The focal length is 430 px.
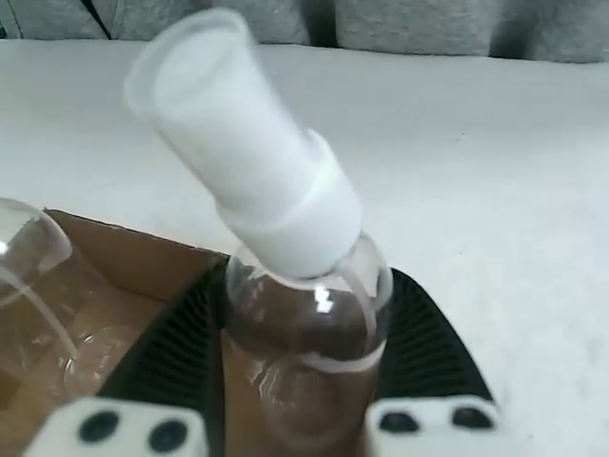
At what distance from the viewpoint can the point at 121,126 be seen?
297 mm

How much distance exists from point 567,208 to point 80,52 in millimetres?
380

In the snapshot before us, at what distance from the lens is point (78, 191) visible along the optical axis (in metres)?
0.258

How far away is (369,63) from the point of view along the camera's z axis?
1.045 ft

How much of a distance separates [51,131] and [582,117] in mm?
347

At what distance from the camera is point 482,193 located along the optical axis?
0.760ft

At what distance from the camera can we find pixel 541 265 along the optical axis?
0.201 metres

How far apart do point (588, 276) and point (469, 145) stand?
0.325 feet

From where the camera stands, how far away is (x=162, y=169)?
0.266m

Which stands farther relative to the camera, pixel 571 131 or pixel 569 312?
pixel 571 131

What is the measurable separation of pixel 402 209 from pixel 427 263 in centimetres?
3.6

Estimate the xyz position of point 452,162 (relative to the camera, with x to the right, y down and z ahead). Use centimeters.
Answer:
(8.1, -3.8, 24.9)

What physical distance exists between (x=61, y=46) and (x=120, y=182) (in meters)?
0.195

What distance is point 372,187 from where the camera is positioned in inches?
9.55

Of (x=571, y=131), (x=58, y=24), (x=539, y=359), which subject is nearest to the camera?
(x=539, y=359)

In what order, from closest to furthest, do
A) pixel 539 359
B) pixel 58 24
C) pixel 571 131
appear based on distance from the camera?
1. pixel 539 359
2. pixel 571 131
3. pixel 58 24

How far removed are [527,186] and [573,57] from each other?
0.131m

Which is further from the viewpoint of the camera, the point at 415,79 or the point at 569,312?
the point at 415,79

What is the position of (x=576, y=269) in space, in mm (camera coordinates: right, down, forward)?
(121, 19, 198)

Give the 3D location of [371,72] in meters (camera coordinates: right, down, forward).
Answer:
(0.042, -0.113, 0.311)

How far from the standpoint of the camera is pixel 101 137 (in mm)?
289

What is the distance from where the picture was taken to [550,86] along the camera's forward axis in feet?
0.936
